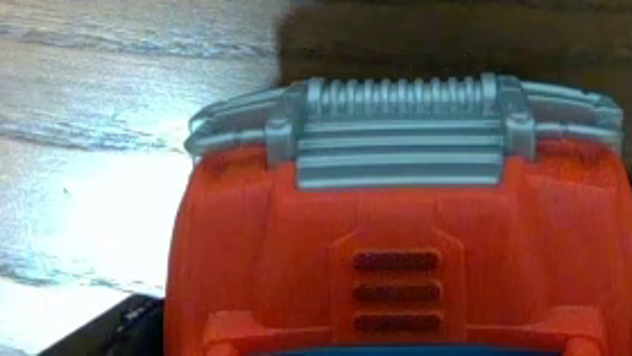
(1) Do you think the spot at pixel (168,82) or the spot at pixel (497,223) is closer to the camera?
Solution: The spot at pixel (497,223).
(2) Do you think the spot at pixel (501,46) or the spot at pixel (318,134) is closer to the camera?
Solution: The spot at pixel (318,134).
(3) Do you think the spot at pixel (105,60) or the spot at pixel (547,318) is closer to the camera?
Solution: The spot at pixel (547,318).
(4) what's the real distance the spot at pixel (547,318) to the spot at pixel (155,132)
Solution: 73 mm.
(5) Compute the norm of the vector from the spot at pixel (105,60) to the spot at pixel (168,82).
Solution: 11 mm.
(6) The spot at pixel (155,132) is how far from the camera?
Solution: 125 mm.
